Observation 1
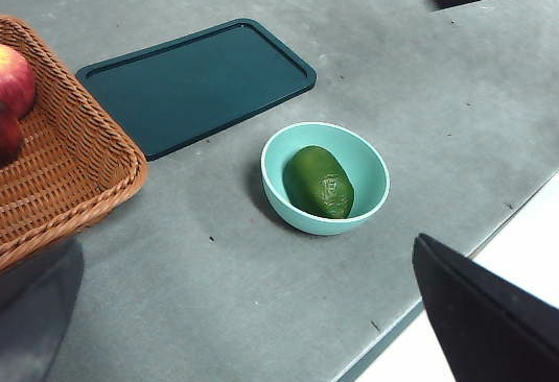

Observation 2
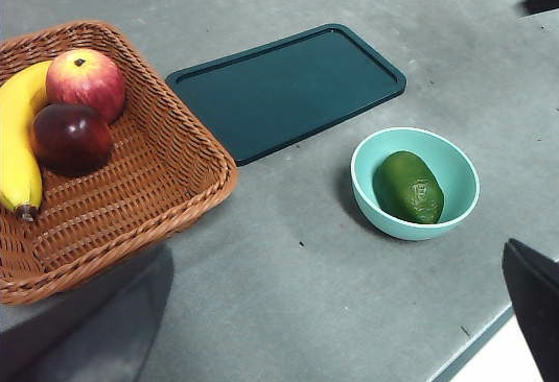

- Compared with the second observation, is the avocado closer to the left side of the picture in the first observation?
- yes
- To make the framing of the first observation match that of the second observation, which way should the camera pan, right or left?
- left
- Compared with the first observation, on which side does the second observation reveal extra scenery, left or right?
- left
